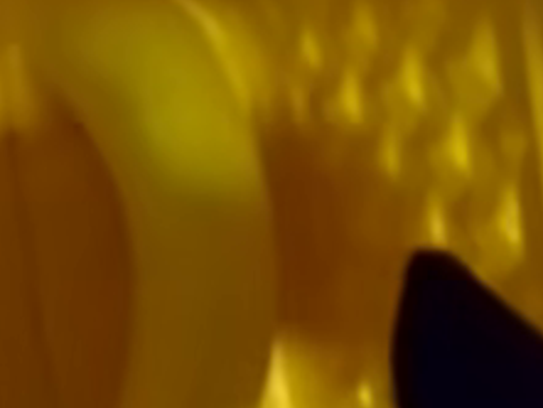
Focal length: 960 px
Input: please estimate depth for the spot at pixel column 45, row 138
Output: 22.1 centimeters.
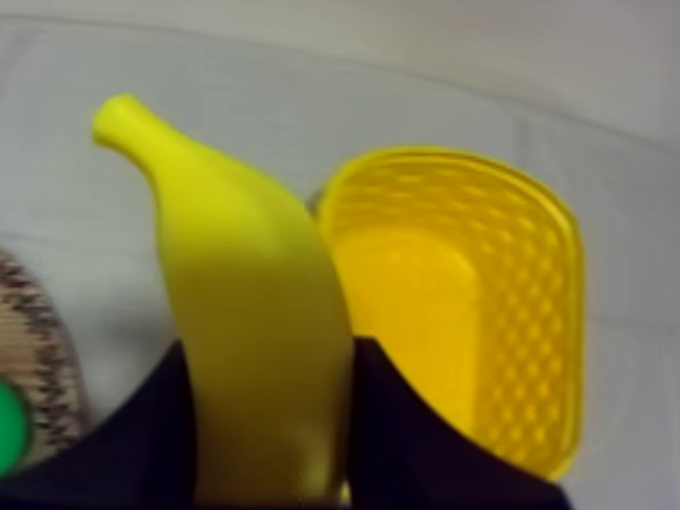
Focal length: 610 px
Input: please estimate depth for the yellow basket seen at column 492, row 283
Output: 45.6 centimeters.
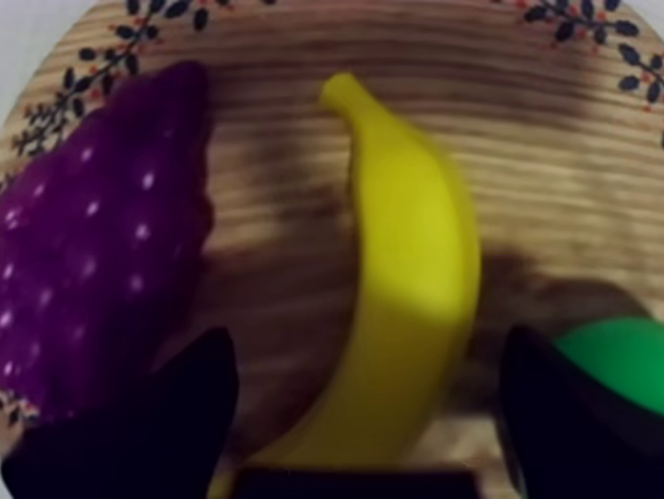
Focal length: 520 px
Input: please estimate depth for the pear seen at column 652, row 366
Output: 10.4 centimeters.
